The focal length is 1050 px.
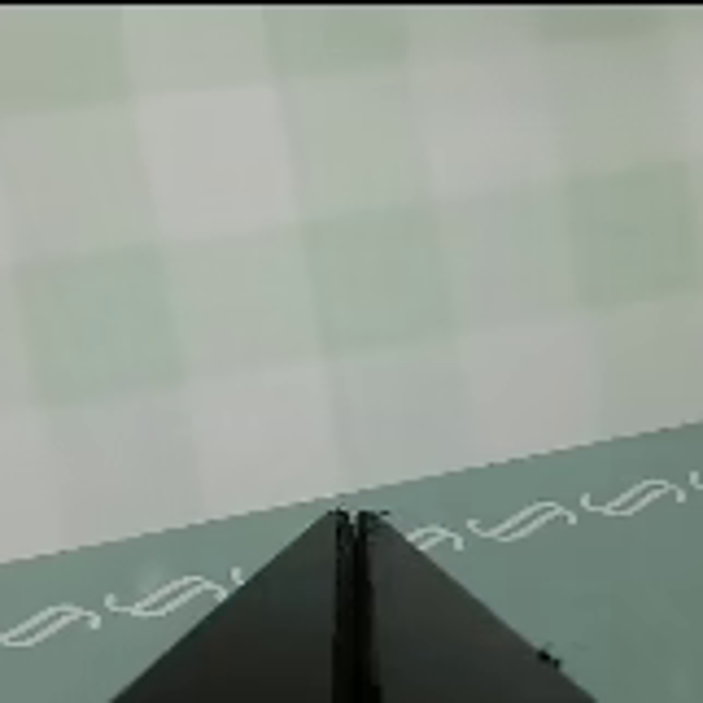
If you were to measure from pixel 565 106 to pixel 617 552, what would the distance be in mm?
135

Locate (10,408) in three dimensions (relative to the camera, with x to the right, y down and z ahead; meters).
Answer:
(-0.093, 0.016, 0.288)

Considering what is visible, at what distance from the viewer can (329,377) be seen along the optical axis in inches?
11.87

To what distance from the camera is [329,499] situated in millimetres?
301

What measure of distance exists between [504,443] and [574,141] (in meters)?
0.092

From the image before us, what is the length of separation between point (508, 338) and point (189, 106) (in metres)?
0.113

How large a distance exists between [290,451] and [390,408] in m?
0.032

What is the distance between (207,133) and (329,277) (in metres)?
0.053

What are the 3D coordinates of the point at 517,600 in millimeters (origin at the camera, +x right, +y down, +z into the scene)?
(49, 74, 309)

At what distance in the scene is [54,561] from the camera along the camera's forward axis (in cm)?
28.9

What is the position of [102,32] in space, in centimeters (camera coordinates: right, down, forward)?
(-6.8, -8.8, 29.2)

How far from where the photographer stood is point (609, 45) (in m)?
0.315

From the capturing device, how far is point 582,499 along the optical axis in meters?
0.313

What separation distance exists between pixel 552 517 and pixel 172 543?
112 mm

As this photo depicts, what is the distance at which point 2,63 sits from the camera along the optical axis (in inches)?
11.34

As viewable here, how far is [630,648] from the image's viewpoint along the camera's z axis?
31.4cm

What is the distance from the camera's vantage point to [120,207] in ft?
0.961

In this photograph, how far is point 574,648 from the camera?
0.312 metres
